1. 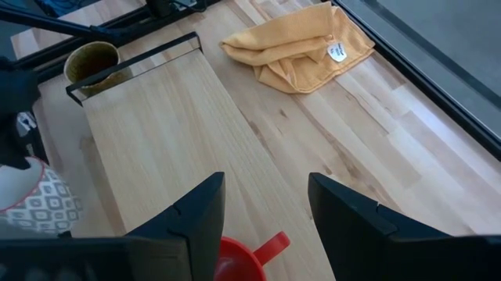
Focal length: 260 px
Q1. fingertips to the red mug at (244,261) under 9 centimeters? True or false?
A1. false

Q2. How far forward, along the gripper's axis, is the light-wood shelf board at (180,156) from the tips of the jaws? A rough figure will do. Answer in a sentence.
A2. The light-wood shelf board at (180,156) lies ahead of the gripper tips, along the gripper axis, by 21 centimeters.

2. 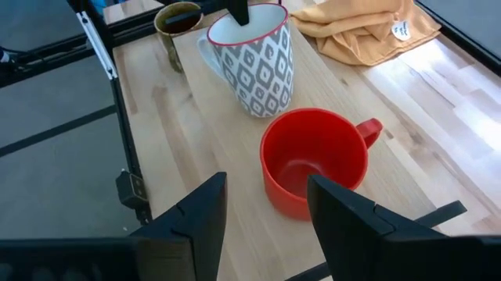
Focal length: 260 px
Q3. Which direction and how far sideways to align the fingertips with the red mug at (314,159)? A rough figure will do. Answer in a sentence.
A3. In the left-right direction, the red mug at (314,159) is displaced from the claw by 6 centimeters right.

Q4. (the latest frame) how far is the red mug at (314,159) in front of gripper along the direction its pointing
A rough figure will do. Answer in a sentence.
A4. The fingertips would come level with the red mug at (314,159) after a forward move of 16 centimeters.

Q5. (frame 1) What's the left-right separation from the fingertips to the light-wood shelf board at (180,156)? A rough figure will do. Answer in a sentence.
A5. The left/right displacement of the light-wood shelf board at (180,156) relative to the tool tip is 10 centimeters left.

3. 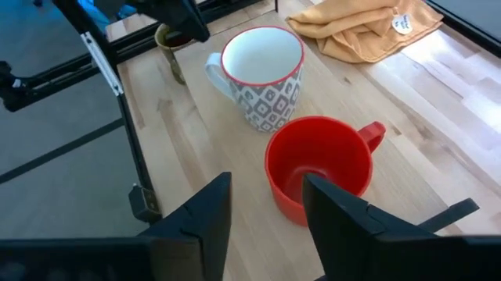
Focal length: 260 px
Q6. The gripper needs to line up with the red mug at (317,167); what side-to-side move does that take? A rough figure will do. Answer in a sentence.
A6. The side offset from the fingertips to the red mug at (317,167) works out to 6 centimeters right.

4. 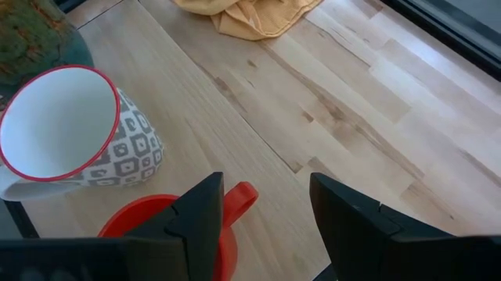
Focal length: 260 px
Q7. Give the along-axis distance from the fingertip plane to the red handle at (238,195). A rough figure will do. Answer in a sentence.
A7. For the fingertips to be even with the red handle at (238,195), the arm must advance 5 centimeters.

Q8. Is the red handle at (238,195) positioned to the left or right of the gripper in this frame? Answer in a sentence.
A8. To reach the red handle at (238,195), the hand has to go left.

